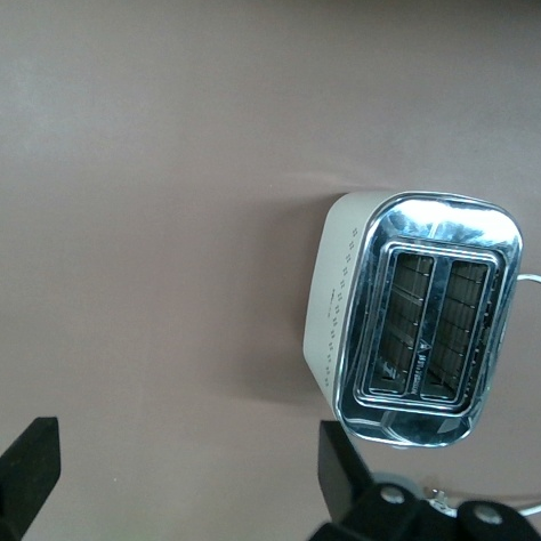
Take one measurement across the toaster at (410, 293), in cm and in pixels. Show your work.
Physical size ≈ 24.5 cm
Endpoints: (378, 441), (433, 191)
Apparent size = √((433 − 378)² + (441 − 191)²) = 256 px
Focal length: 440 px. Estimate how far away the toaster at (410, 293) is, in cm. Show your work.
Depth = focal length × physical size ÷ apparent size = 440 × 24.5 ÷ 256 = 42.1 cm
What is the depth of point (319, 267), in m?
0.558
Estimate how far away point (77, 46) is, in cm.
53.3
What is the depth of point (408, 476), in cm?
64.2
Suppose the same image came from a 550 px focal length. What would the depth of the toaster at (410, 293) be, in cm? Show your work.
Depth = focal length × physical size ÷ apparent size = 550 × 24.5 ÷ 256 = 52.6 cm
